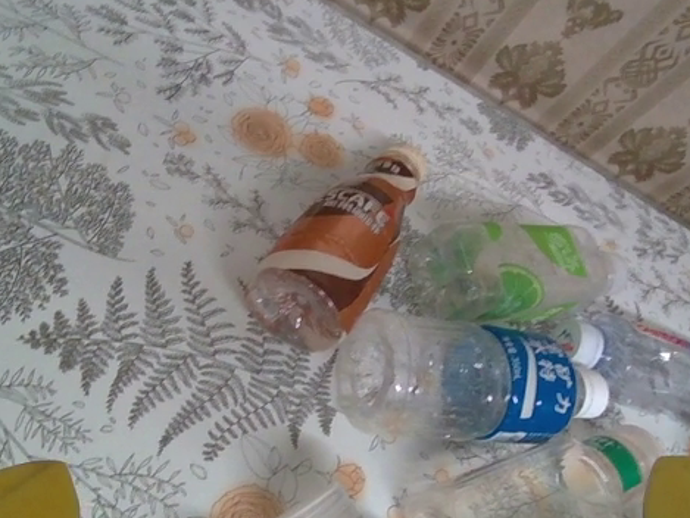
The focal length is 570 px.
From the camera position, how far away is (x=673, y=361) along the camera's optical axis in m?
0.372

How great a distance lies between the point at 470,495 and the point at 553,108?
1.247 feet

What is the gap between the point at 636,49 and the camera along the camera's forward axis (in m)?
0.464

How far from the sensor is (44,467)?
8.6 centimetres

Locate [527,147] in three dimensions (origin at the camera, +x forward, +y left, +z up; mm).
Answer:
(493, -157, 95)

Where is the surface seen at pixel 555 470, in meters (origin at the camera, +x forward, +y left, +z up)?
(0.302, -0.113, -0.113)

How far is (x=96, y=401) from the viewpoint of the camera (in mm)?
263

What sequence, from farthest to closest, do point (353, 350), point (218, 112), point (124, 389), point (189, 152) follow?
point (218, 112) > point (189, 152) > point (353, 350) > point (124, 389)

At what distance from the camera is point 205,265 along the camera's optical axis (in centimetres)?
31.8

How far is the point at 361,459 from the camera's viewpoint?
304 millimetres

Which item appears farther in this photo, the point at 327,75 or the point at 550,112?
the point at 550,112

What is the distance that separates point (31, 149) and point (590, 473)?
1.146 ft

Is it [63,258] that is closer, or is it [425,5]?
[63,258]

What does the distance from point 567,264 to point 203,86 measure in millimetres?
258

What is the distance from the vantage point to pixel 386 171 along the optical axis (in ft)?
1.162

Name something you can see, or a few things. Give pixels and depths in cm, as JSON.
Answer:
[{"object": "green label", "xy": [514, 268], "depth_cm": 33.5}, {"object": "cream cap", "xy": [402, 158], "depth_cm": 36.9}]

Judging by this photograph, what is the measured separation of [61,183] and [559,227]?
0.299 m

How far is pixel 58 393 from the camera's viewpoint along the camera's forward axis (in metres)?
0.258
